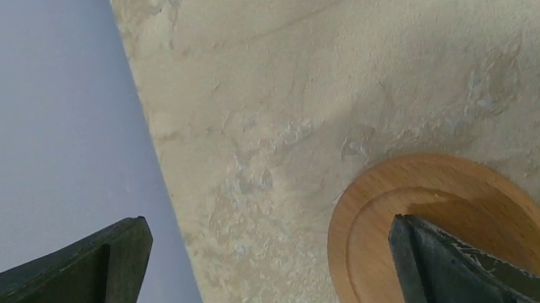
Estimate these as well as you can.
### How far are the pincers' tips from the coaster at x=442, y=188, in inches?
2.3

